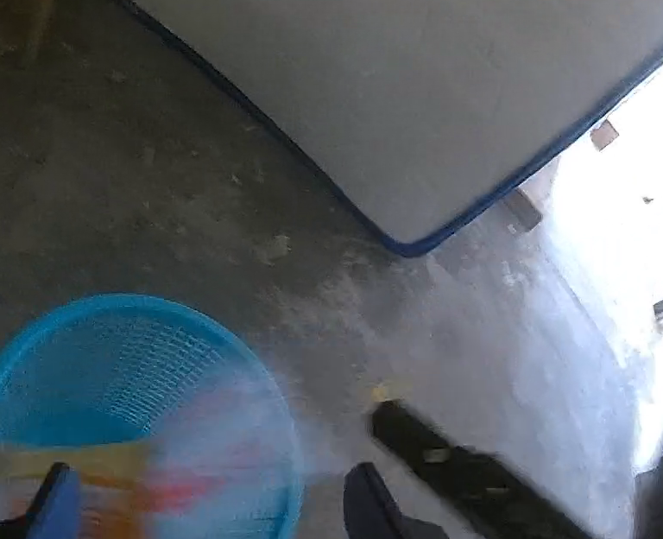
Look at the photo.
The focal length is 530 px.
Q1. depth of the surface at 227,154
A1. 836 mm

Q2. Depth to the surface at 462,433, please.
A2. 854 mm

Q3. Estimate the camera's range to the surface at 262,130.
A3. 919 mm

